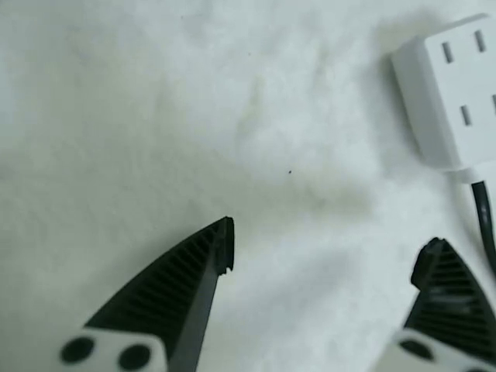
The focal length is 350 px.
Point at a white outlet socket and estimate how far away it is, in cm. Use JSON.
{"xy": [457, 94], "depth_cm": 12.5}
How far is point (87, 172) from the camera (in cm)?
13.4
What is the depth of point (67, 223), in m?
0.13
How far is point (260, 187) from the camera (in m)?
0.14
